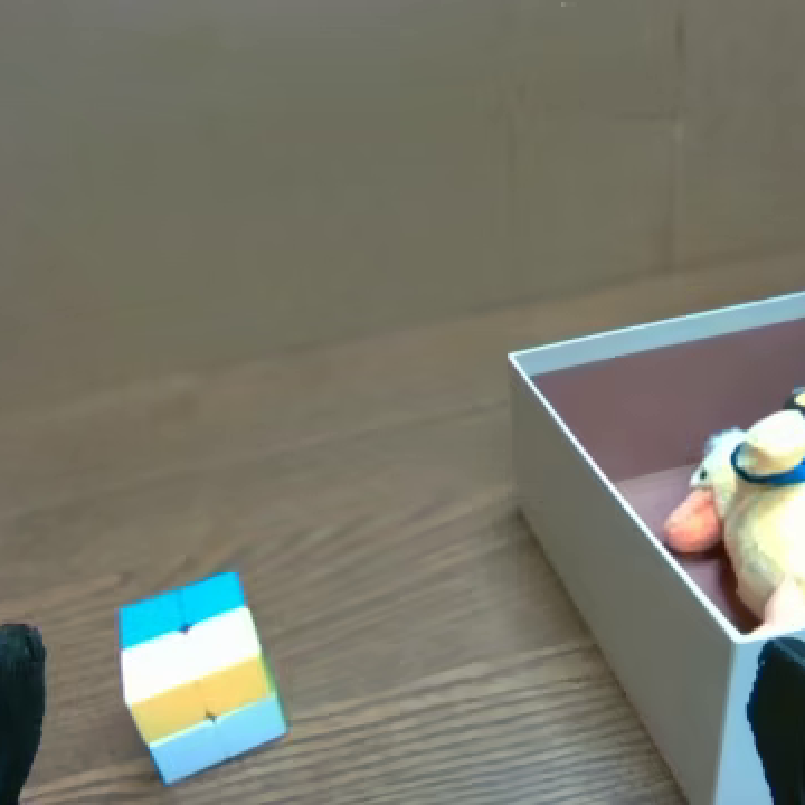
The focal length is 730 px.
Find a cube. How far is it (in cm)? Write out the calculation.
Pixel: (200, 689)
Edge pixels: (166, 594), (224, 759)
Size in the image = sqrt((224 - 166)^2 + (759 - 594)^2) = 175 px
Real size ≈ 6.6 cm
Distance from the camera = focal length * real size / size in the image = 730 * 6.6 / 175 = 27.5 cm
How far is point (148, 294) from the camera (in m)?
0.574
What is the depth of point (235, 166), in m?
0.543
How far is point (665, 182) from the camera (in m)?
0.618
